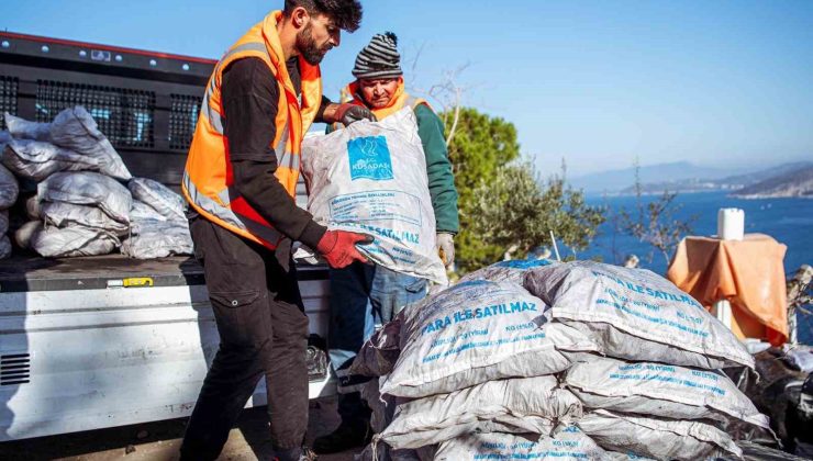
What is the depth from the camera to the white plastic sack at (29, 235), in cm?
349.6
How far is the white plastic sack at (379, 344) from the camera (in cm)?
284.2
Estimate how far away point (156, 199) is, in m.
4.066
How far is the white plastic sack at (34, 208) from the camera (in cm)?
358.6
